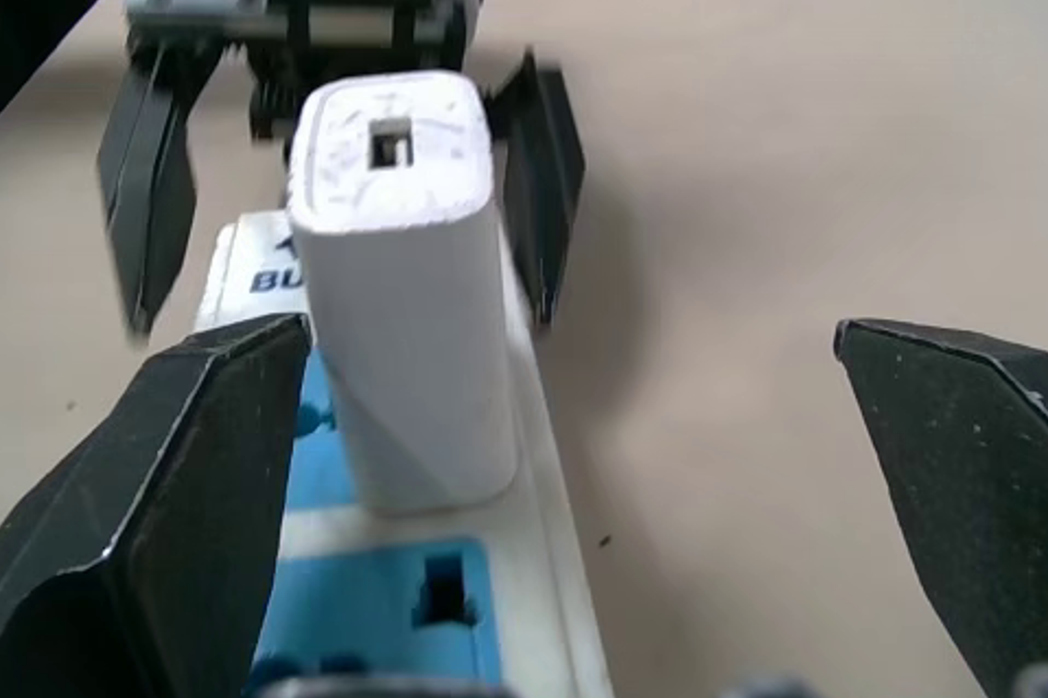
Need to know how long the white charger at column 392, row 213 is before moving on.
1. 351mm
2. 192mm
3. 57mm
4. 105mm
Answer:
3
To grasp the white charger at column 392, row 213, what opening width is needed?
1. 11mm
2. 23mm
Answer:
2
